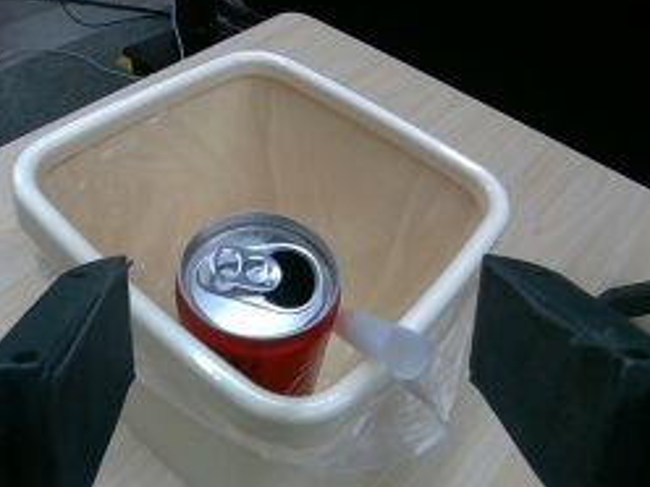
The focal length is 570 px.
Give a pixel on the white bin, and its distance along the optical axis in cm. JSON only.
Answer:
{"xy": [100, 142], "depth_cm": 23.5}

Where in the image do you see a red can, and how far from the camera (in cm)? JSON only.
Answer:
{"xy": [258, 297], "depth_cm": 18.3}

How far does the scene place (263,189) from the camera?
33.9 centimetres

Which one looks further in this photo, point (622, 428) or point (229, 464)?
point (229, 464)

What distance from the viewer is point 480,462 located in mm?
326

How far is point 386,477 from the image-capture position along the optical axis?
30.8 centimetres

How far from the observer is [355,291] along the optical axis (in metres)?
0.338

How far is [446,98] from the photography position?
56.5cm

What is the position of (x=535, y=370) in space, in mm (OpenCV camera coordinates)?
(30, 19, 86)

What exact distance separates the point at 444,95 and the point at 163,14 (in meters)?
1.527

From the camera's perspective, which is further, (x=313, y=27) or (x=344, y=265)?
(x=313, y=27)

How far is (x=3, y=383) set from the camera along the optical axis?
63mm

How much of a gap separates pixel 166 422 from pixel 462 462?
173 mm

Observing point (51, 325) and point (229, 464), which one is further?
point (229, 464)

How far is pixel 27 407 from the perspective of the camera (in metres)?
0.064

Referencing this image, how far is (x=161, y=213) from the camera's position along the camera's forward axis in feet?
0.968

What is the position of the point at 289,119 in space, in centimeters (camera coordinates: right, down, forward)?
(-1.9, -6.6, 30.4)

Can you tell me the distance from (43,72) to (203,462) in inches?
62.06

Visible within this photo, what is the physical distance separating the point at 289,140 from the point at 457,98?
0.305 meters
